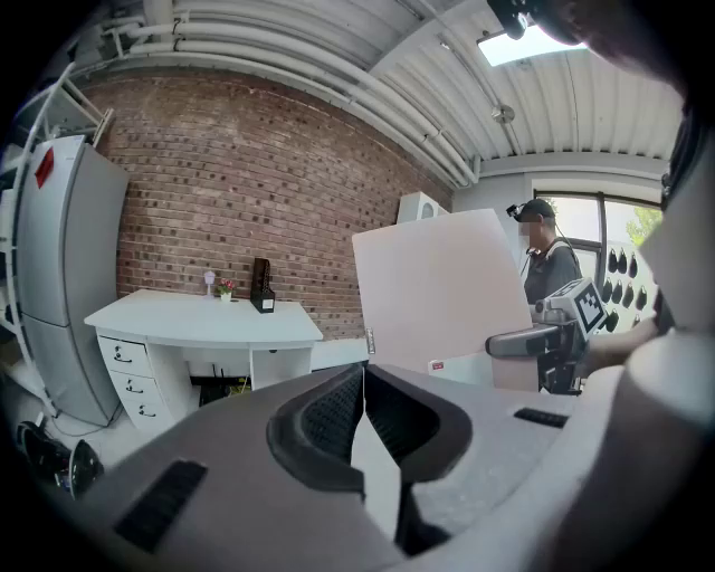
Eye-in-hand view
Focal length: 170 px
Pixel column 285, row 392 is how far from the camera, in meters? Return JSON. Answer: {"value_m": 0.065}
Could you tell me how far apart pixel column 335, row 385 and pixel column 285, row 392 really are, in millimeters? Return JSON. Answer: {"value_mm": 23}
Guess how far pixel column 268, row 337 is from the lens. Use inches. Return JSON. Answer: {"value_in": 27.9}
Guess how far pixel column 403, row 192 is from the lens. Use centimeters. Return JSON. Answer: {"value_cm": 168.1}
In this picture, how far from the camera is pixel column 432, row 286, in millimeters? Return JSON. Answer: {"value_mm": 228}
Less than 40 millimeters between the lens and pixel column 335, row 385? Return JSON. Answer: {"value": false}
